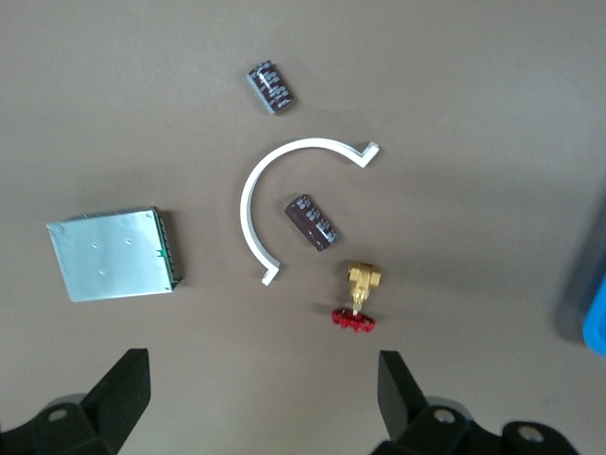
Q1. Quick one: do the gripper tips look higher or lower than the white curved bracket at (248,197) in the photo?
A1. In the photo, the gripper tips appear lower than the white curved bracket at (248,197).

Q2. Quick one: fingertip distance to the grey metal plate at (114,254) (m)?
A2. The grey metal plate at (114,254) sits 0.338 metres from the gripper's fingertips.

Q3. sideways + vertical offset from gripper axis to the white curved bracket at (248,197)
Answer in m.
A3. In the tool frame, pointing the fingers straight at the white curved bracket at (248,197) calls for a shift of 0.034 metres left and 0.068 metres up.

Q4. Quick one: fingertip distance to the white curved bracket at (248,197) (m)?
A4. The white curved bracket at (248,197) sits 0.283 metres from the gripper's fingertips.

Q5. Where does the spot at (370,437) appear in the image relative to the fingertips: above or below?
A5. The spot at (370,437) appears below the fingertips in the image.

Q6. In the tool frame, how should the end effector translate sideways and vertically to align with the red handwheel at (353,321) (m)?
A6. The in-plane displacement from the gripper axis to the red handwheel at (353,321) amounts to 0.083 metres right and 0.070 metres down.

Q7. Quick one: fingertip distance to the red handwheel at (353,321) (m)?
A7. The red handwheel at (353,321) sits 0.286 metres from the gripper's fingertips.

